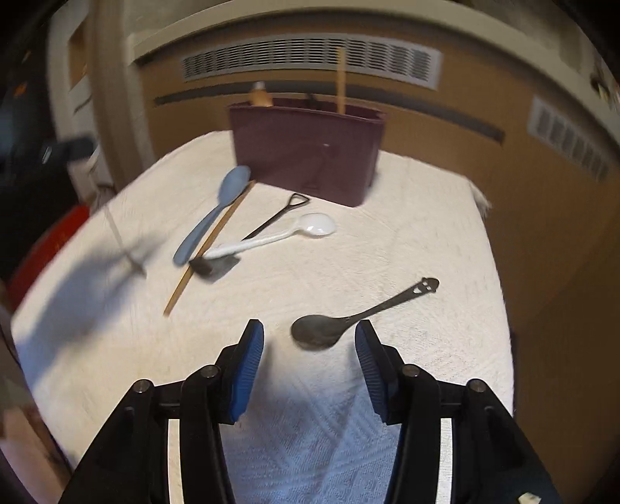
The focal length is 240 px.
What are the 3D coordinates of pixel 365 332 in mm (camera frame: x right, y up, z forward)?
(27, -33, 108)

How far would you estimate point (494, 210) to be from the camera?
0.383 m

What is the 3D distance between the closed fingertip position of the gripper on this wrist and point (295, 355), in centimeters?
3.2

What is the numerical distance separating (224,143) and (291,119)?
262 mm

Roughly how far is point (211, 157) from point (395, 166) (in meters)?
0.317

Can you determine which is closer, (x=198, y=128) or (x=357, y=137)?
(x=357, y=137)

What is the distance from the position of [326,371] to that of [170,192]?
30.4cm

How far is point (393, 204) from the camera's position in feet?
0.900

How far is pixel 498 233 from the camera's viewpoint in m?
0.411

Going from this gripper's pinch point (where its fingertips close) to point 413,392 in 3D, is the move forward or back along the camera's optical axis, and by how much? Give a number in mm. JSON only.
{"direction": "back", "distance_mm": 64}

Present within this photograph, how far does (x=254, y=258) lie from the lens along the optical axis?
0.208 meters

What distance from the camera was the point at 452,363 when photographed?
14.1 cm

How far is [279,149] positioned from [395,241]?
163mm

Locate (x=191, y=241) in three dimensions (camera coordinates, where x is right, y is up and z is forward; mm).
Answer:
(-114, 21, 212)

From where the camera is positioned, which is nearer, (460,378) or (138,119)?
(460,378)

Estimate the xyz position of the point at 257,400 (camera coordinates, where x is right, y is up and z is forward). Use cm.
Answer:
(-3.1, -8.4, 12.6)

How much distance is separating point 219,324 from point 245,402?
92mm

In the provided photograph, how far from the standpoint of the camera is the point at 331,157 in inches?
9.17

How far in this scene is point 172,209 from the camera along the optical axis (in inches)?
10.21

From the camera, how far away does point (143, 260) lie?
20.0 cm

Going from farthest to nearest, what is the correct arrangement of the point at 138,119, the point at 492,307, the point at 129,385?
the point at 138,119, the point at 492,307, the point at 129,385

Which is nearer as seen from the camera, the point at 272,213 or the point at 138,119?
the point at 272,213

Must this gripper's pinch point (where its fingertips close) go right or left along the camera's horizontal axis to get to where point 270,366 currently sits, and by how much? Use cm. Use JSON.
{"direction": "left", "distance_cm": 2.6}

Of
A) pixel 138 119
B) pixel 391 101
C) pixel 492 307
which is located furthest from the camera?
pixel 138 119

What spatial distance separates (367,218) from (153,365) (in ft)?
0.803

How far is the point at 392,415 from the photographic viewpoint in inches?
2.50

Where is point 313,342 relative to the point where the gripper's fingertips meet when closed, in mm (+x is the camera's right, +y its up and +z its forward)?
(2, -17, 26)
